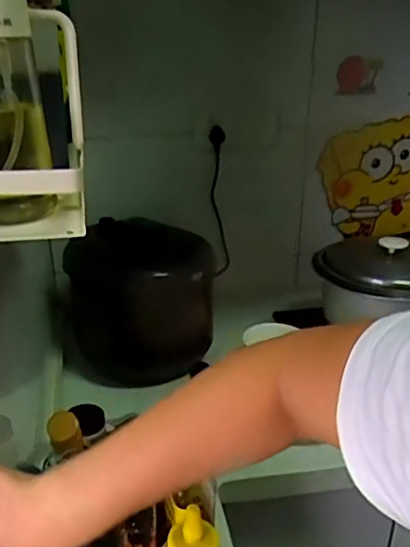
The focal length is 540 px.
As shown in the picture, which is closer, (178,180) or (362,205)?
(178,180)

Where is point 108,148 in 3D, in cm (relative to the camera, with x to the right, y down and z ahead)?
(-21.8, -28.1, 122.4)

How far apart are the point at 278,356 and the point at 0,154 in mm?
251

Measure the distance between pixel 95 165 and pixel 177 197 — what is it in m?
0.20

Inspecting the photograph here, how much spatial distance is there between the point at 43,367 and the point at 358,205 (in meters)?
0.84

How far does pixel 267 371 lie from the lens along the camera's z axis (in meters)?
0.37

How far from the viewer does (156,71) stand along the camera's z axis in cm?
106.7

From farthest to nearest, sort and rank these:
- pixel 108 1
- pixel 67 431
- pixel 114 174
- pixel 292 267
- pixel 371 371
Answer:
pixel 292 267 > pixel 114 174 > pixel 108 1 > pixel 67 431 > pixel 371 371

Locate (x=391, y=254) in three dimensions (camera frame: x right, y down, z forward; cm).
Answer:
(35.3, -3.4, 106.5)

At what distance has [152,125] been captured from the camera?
116.1 centimetres

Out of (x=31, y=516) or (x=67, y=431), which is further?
(x=67, y=431)

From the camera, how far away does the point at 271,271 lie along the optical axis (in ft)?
4.67

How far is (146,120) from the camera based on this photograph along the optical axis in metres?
1.16

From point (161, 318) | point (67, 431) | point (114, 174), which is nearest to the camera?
point (67, 431)

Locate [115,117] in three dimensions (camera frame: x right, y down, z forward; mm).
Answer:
(-193, -333, 1165)

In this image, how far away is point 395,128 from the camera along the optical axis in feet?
4.24

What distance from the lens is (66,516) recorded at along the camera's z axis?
0.37 meters

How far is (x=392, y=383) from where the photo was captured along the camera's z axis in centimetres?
25.7

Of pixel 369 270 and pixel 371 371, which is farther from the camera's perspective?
pixel 369 270

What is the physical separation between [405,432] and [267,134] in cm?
105.9

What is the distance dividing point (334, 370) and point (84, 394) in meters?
0.73

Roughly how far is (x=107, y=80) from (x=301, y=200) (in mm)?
521

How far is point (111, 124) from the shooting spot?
118.0cm
